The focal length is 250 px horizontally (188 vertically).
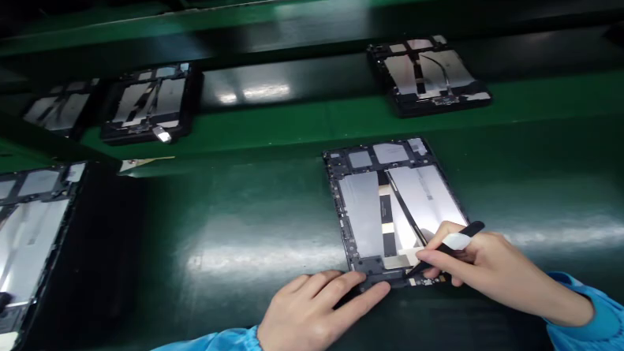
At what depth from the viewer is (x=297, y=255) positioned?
12.85 inches

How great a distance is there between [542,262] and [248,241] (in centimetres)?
35.7

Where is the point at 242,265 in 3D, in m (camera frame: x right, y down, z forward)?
(-0.086, 0.153, 0.331)

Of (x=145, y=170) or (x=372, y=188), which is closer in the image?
(x=372, y=188)

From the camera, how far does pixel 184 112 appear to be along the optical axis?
0.484 metres

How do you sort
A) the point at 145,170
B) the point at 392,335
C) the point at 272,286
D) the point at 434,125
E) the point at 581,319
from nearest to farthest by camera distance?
the point at 581,319
the point at 392,335
the point at 272,286
the point at 434,125
the point at 145,170

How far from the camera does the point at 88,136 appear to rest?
0.489 m

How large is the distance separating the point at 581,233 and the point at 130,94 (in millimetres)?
802

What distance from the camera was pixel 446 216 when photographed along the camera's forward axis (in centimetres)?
29.4

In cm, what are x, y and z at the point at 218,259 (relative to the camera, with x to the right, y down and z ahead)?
(-12.0, 14.5, 34.1)

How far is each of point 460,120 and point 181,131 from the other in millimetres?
481

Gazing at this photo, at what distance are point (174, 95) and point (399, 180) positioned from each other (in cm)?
47.7

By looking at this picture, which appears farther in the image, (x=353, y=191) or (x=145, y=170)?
(x=145, y=170)

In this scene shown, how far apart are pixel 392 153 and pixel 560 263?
254 mm

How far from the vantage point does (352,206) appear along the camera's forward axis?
0.321m

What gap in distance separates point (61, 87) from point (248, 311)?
0.749 metres

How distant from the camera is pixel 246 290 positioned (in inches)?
12.43

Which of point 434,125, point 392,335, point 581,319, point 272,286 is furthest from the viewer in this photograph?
point 434,125

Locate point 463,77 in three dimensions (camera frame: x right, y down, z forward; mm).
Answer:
(265, -226, 416)

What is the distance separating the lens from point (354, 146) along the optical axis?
36.9 centimetres

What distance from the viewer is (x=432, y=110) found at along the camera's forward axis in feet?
1.298

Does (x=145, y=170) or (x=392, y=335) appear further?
(x=145, y=170)

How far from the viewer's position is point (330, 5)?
2.520ft
